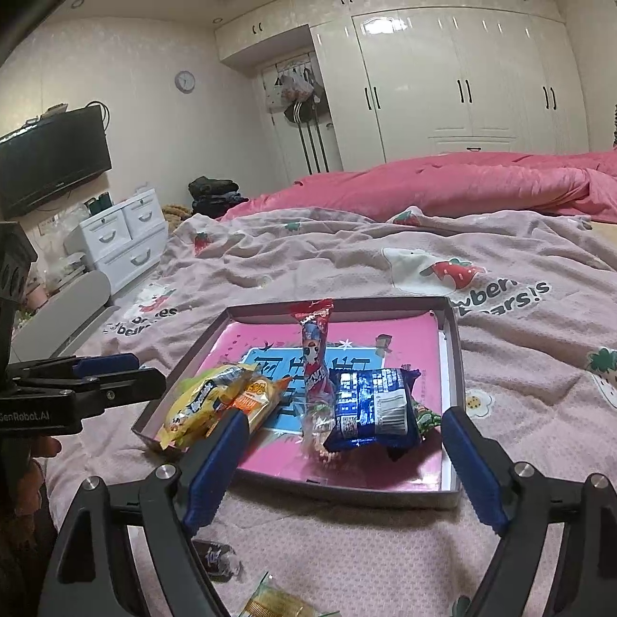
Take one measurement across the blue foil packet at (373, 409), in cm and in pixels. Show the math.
Physical size ~ 5.2 cm
Edges: (334, 410), (413, 409)
Apparent size = sqrt((413 - 334)**2 + (410 - 409)**2) = 79 px
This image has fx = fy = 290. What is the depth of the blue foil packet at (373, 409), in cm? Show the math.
Depth = focal length * physical size / apparent size = 290 * 5.2 / 79 = 19.1 cm
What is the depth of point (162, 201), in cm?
164.4
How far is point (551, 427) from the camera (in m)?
0.186
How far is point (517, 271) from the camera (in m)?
0.357
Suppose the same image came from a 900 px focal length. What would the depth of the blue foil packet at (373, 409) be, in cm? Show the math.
Depth = focal length * physical size / apparent size = 900 * 5.2 / 79 = 59.2 cm
